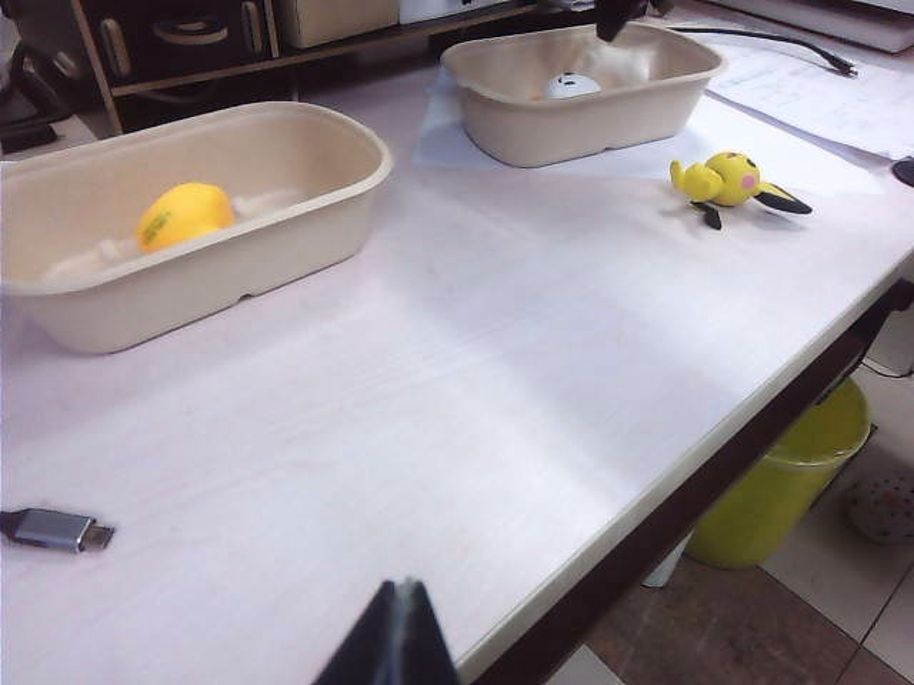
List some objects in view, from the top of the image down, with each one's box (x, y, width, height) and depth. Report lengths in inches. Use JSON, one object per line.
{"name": "beige rectangular container", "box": [441, 23, 283, 144], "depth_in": 19.1}
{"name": "black cable", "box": [671, 27, 187, 50], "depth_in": 22.1}
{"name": "white paper sheet", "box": [700, 36, 214, 124], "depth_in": 19.6}
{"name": "white paper sheet", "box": [413, 71, 468, 125], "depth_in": 16.9}
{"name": "white ball", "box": [544, 71, 57, 27], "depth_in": 16.5}
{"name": "beige rectangular container", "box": [3, 103, 390, 249], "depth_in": 12.2}
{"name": "yellow plush toy", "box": [670, 151, 143, 79], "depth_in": 14.4}
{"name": "yellow lemon", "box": [136, 183, 98, 70], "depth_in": 11.8}
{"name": "yellow-green trash bin", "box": [687, 378, 183, 190], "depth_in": 34.7}
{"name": "grey USB-C connector", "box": [0, 508, 114, 44], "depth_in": 8.1}
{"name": "black cable", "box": [0, 511, 24, 27], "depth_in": 8.2}

